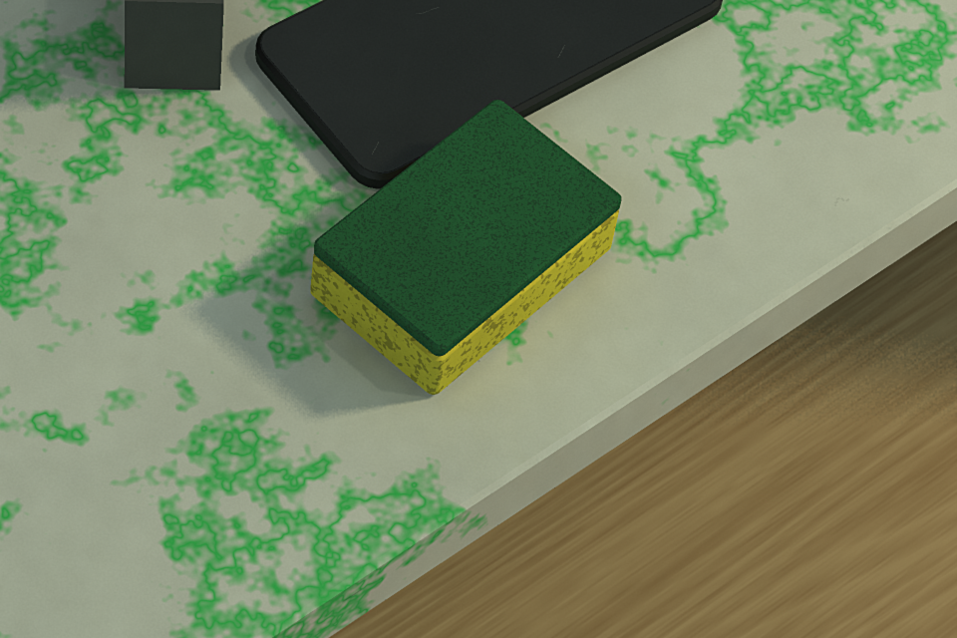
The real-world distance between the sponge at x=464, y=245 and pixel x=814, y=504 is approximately 0.813 metres.
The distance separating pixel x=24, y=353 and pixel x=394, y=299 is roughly 0.122 metres.
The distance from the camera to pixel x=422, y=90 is 1.078 metres.
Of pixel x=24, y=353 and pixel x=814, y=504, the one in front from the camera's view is pixel x=24, y=353.
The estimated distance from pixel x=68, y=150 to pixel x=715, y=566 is 0.781 metres.
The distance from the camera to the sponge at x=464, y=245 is 1.016 metres.
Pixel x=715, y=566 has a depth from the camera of 1.765 metres.
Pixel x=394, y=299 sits 1.001 metres from the camera.
